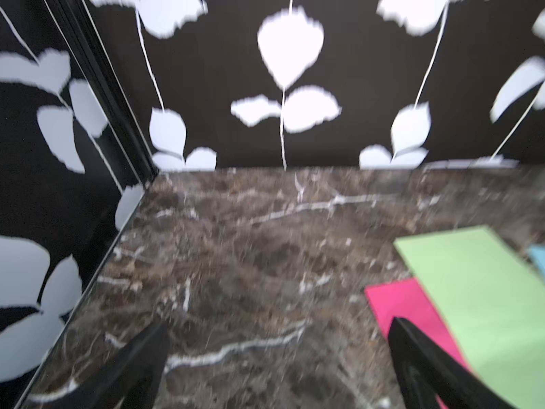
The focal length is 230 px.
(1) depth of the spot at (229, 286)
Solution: 12 inches
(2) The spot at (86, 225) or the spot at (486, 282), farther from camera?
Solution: The spot at (86, 225)
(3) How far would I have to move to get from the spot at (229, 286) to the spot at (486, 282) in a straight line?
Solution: 13 inches
